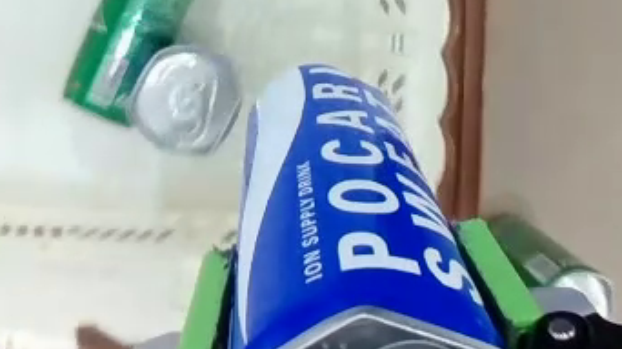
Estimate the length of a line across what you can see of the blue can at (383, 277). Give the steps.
Physical size ≈ 4.4 cm
Edge pixels: (233, 277), (471, 277)
Size in pixels = 471 − 233 = 238 px
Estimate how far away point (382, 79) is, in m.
0.37
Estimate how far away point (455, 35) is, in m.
0.25
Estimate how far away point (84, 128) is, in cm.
42.1
